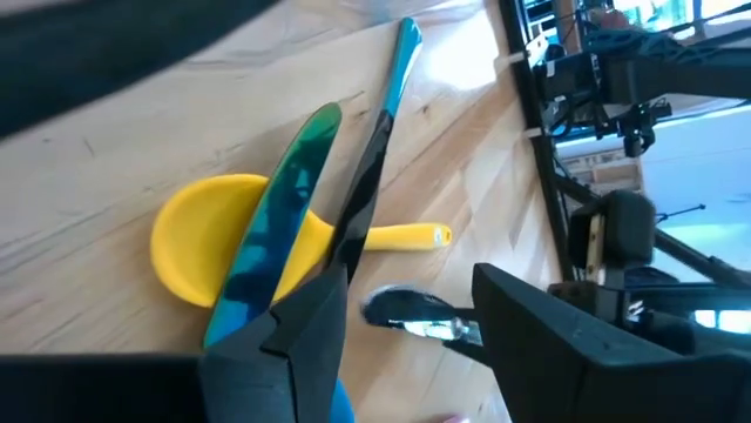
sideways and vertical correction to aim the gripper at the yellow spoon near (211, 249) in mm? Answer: 60 mm left; 7 mm up
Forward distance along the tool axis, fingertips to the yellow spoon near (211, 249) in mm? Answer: about 6 mm
